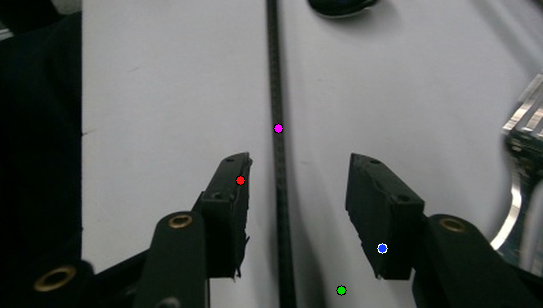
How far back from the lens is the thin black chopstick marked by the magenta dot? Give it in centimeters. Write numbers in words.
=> Fourteen centimetres.
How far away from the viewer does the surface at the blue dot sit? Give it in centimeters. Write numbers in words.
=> Seven centimetres.
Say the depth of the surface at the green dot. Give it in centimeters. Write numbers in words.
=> Eleven centimetres.
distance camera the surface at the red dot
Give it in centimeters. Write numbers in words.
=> Eight centimetres.
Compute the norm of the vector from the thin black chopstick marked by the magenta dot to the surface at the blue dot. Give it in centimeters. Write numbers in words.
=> Eight centimetres.
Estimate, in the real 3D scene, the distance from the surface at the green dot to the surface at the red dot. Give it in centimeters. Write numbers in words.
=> Seven centimetres.
